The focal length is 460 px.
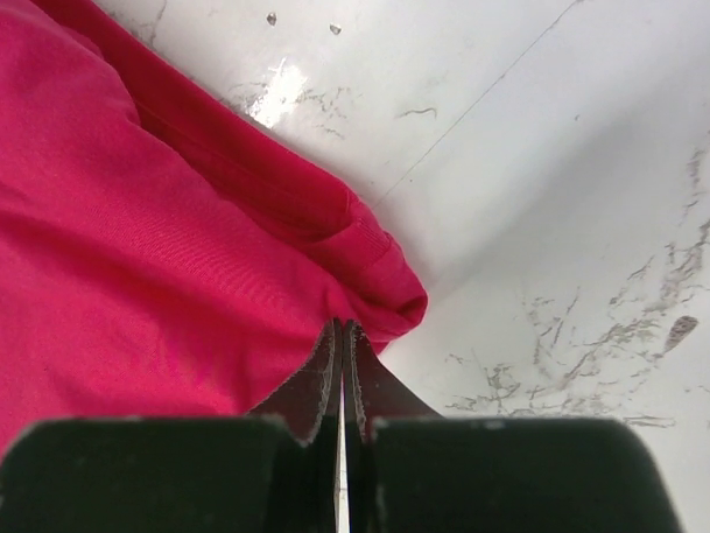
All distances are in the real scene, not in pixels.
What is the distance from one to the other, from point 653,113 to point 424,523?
0.166 meters

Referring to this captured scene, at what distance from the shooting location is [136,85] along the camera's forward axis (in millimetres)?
164

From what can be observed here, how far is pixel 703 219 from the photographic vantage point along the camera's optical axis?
156mm

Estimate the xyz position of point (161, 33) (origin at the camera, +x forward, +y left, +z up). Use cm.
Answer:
(16.5, 7.1, 8.5)

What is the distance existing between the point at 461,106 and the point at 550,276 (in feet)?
0.229

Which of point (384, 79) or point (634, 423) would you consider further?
point (634, 423)

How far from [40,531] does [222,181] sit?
0.500ft

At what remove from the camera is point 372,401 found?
3.30 inches

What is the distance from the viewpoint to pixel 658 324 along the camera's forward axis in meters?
0.168

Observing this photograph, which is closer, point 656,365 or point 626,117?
point 626,117

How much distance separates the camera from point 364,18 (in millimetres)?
154

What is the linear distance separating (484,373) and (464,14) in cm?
13.1

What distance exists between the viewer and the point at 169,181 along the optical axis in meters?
0.157

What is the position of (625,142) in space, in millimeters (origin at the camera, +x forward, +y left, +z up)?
(153, -91, 41)

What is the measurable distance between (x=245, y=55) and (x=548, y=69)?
10.4 cm

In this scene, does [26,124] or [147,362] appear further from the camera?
[147,362]

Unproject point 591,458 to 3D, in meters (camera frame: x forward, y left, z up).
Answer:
(0.032, -0.017, -0.014)

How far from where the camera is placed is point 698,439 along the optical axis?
0.582 feet

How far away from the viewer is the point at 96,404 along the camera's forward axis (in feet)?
0.604

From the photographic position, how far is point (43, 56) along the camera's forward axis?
14.5 centimetres

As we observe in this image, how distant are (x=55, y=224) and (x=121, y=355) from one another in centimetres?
5.4
